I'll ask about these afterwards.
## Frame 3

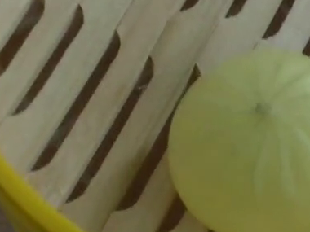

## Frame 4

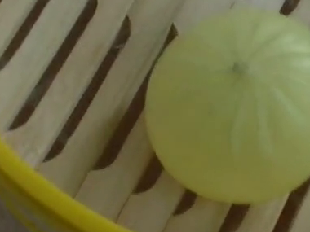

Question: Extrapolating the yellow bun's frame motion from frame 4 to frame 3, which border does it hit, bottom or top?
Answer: Bottom

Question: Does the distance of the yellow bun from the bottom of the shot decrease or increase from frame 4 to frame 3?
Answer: Decrease

